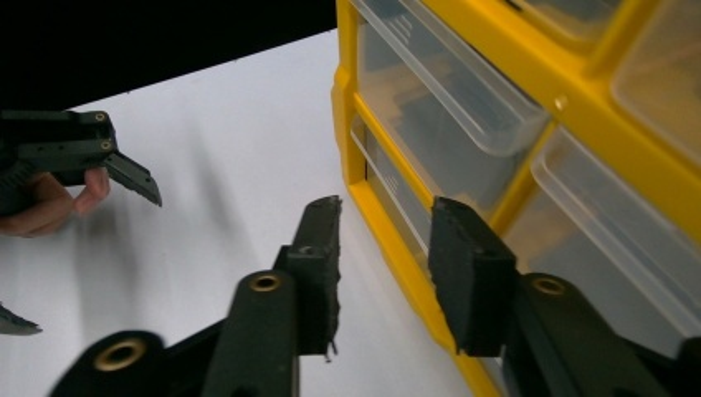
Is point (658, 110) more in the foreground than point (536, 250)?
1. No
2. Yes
2
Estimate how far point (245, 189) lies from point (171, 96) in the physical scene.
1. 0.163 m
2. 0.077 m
1
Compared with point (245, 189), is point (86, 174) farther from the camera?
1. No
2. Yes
1
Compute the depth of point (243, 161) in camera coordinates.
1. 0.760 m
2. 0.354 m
2
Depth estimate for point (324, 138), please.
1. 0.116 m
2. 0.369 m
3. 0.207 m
2
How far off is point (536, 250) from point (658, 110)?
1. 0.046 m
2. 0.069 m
2
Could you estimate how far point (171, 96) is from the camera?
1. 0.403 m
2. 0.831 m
1
